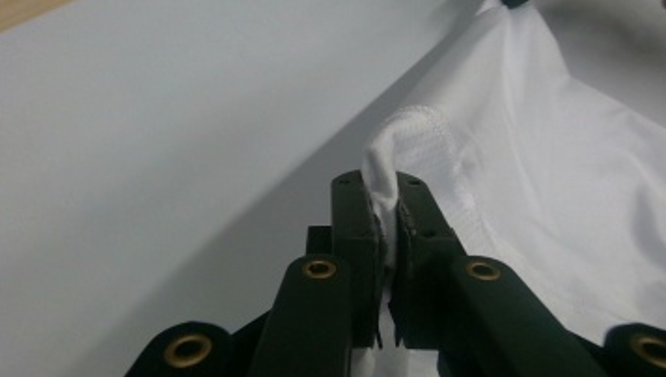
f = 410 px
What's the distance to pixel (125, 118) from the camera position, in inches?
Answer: 7.2 in
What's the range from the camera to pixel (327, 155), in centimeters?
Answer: 18.7 cm
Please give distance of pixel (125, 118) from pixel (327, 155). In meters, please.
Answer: 0.094 m
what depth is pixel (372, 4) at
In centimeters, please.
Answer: 24.8 cm
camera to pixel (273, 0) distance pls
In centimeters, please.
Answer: 23.8 cm
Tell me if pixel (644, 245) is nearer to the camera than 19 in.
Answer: Yes
